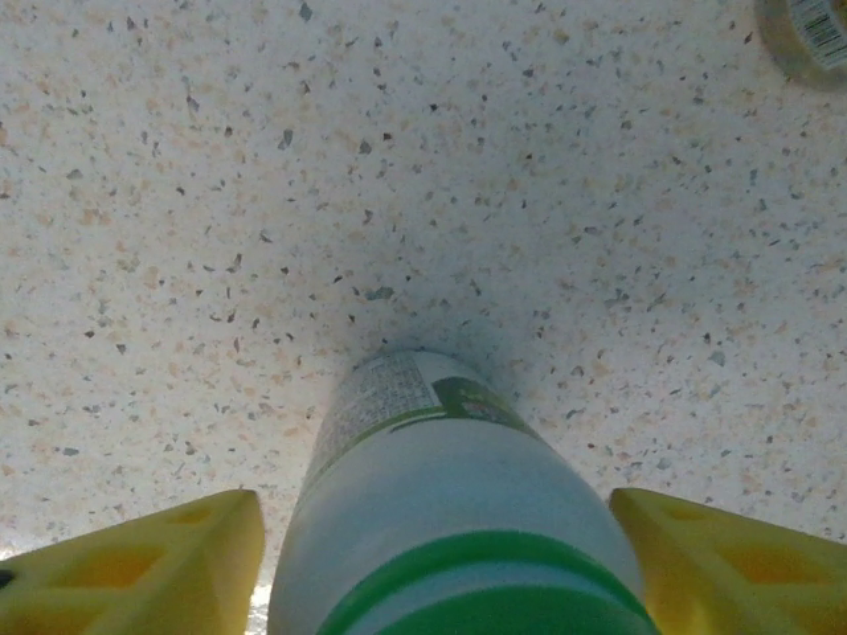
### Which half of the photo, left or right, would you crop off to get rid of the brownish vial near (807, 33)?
right

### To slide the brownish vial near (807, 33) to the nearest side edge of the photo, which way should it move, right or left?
right

